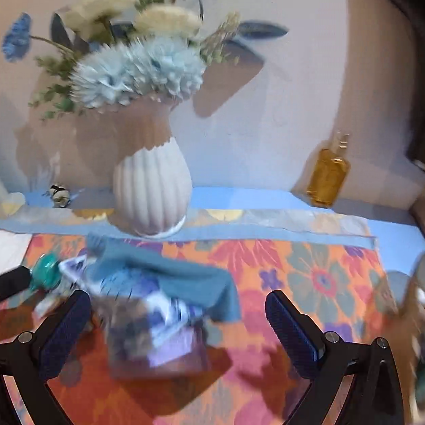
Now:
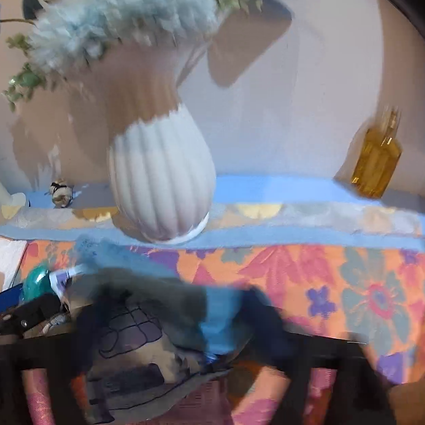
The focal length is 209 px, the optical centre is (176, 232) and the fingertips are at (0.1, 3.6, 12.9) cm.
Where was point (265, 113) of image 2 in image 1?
[235, 138]
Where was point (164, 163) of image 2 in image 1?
[158, 179]
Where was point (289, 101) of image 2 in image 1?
[255, 128]
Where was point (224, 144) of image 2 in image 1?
[200, 163]
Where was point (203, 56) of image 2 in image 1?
[190, 98]
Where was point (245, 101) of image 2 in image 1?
[219, 129]
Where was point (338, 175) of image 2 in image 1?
[295, 186]
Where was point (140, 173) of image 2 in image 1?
[140, 186]
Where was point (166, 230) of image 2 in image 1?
[155, 227]
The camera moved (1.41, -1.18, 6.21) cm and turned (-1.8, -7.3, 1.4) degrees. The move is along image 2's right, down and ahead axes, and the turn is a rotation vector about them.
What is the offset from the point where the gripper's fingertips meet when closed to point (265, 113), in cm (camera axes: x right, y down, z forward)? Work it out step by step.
Match in image 1: (235, 138)
Lens distortion: too large to triangulate
Estimated depth ~ 18.7 cm
Right of the camera ~ 9.7 cm
Down from the camera ~ -13.0 cm
Offset = (right, down, depth) - fingertips = (9.7, -13.0, 18.7) - (0.1, 3.6, 12.9) = (9.6, -16.6, 5.8) cm
Between the fingers? no
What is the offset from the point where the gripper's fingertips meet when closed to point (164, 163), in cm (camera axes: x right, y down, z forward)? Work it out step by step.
Match in image 1: (158, 179)
Lens distortion: small
With the camera's turn undone = (158, 179) rotated by (1.8, 7.3, -1.4) degrees = (183, 172)
Disparity in x = 183 - 164 = 19 px
Pixels from centre = 183 - 176 = 7 px
Depth = (focal length * move right - pixels from centre * move ahead) / disparity = (209 * 1.41 - 7 * 6.21) / 19 = (294.69 - 43.47) / 19 = 251.22 / 19 = 13.2 cm
Right of the camera = (x - centre x) * depth / focal length = (164 - 176) * 13.2 / 209 = -0.8 cm
Down from the camera = (y - centre y) * depth / focal length = (163 - 232) * 13.2 / 209 = -4.4 cm
Offset = (right, down, depth) - fingertips = (-0.8, -4.4, 13.2) - (0.1, 3.6, 12.9) = (-0.9, -8.0, 0.3) cm
Between the fingers? no
